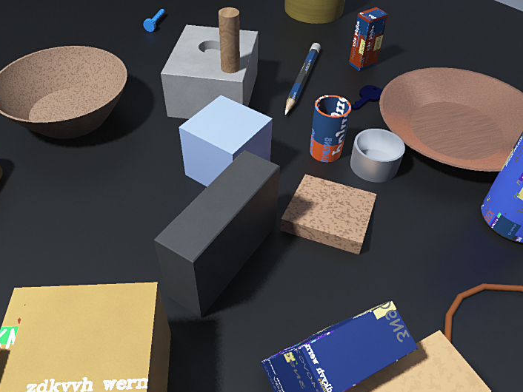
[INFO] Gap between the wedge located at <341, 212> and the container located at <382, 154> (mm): 13 mm
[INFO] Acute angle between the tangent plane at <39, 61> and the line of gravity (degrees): 28°
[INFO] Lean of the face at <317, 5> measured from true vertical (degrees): 2°
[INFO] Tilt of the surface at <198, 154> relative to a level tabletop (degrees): 90°
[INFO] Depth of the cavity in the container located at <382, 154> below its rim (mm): 22 mm
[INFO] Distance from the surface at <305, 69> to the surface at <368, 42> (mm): 72 mm
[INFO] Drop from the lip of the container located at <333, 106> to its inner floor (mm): 47 mm
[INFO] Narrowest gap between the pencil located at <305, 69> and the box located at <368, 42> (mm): 36 mm
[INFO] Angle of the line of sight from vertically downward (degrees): 42°
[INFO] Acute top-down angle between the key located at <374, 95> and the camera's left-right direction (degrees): 49°
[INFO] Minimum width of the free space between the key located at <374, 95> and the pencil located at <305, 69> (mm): 53 mm
